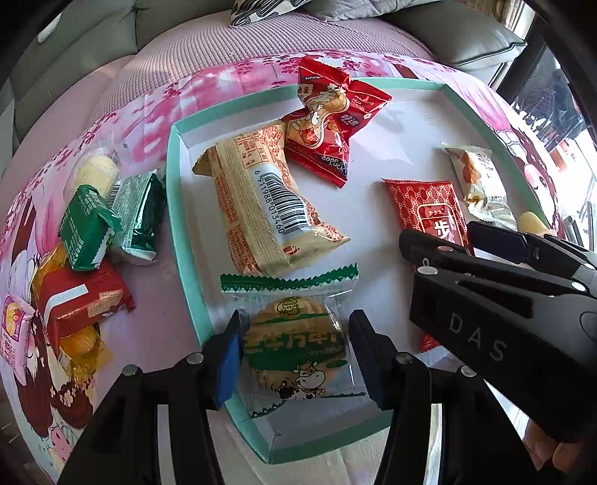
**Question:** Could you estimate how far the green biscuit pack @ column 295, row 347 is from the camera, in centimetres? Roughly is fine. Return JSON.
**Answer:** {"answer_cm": 10}

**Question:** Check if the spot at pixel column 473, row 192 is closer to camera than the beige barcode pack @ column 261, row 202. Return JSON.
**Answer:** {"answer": false}

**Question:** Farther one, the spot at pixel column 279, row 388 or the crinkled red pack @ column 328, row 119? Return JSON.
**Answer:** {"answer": "crinkled red pack @ column 328, row 119"}

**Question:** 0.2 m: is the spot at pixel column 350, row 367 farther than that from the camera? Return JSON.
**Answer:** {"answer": false}

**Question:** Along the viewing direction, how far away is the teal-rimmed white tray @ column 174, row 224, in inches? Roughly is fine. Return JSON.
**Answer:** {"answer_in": 4}

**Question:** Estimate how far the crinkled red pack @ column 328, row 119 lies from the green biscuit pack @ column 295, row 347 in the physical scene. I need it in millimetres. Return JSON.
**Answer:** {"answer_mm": 139}

